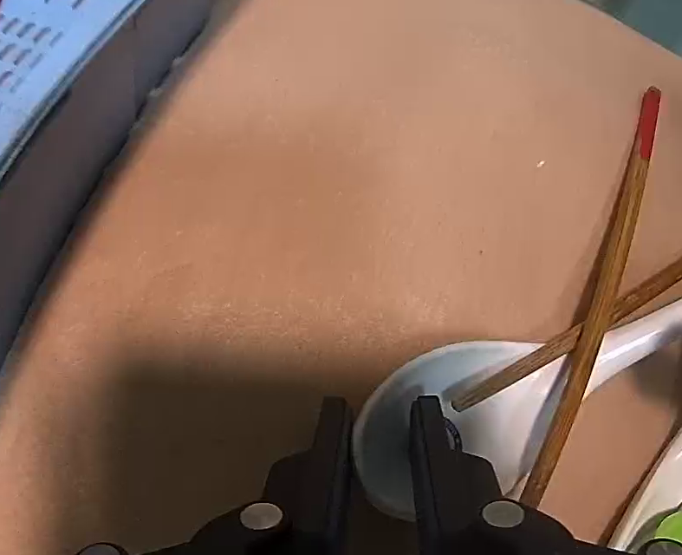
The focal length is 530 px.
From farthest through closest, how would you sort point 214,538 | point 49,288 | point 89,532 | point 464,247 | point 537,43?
point 537,43 > point 464,247 > point 49,288 > point 89,532 > point 214,538

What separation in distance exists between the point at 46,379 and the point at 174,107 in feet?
0.31

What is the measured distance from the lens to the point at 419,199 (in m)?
0.16

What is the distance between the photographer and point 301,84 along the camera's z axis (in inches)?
6.84

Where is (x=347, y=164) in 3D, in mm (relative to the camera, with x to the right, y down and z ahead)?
(2, -35, 164)

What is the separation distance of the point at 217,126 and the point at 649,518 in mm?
180

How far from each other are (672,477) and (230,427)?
0.13 meters

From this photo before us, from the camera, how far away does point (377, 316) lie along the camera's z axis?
14.6cm

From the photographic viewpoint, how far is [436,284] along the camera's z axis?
153 mm

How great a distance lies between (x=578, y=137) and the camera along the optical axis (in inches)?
7.38

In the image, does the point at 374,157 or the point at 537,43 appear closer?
the point at 374,157

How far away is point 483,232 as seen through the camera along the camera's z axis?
162 mm

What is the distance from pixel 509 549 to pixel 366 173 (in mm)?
120

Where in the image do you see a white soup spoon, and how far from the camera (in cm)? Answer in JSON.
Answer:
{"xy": [643, 333], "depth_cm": 14.4}

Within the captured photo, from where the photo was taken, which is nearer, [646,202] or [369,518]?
[369,518]

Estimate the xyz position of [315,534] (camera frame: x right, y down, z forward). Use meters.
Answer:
(-0.005, 0.041, 0.078)

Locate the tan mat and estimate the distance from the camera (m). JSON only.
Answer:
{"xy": [374, 186], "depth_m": 0.163}

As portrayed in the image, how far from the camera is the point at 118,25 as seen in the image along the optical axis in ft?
0.34

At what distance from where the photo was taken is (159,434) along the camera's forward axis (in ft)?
0.41
